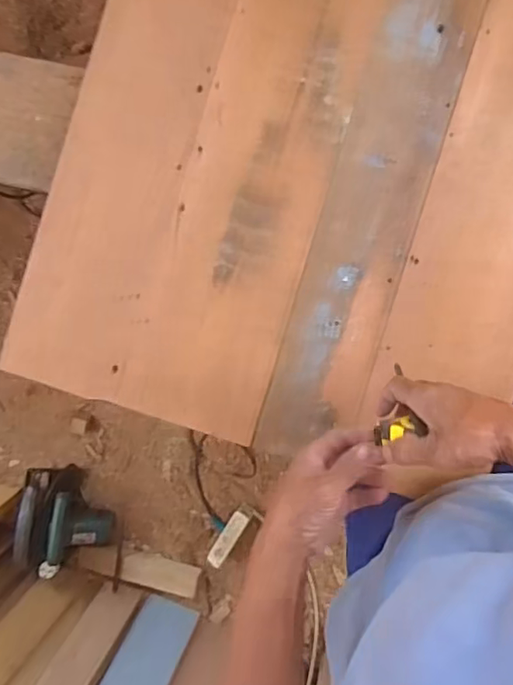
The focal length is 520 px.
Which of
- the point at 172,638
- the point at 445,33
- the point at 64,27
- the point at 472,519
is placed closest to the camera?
the point at 472,519

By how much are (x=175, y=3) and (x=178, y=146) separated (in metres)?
0.18

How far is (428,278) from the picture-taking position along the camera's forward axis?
0.62 metres

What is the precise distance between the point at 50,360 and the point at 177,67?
40.9cm

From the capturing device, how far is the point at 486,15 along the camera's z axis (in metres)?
0.56

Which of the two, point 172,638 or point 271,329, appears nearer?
point 271,329

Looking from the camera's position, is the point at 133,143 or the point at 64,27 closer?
the point at 133,143

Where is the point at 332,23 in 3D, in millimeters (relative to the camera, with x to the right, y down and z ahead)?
(95, -403, 600)

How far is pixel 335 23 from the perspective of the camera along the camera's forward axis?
59.9cm

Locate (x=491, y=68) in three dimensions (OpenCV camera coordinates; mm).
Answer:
(287, -335, 564)

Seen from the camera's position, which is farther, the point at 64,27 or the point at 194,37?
the point at 64,27

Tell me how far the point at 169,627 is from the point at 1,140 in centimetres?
118.2

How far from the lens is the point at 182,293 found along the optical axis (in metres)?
0.69

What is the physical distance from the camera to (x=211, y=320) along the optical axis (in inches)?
27.04

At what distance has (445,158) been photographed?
1.944ft

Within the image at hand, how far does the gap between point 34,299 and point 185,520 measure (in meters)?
0.89

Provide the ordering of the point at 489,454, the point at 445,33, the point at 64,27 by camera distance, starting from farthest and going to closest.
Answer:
the point at 64,27 → the point at 445,33 → the point at 489,454

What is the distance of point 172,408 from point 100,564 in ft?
3.16

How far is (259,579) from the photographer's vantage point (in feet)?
1.67

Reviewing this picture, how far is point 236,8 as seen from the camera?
627mm

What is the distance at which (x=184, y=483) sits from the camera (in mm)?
1445

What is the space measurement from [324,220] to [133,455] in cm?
100.8

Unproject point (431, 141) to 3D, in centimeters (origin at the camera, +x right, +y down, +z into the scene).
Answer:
(21.6, -24.9, 59.4)
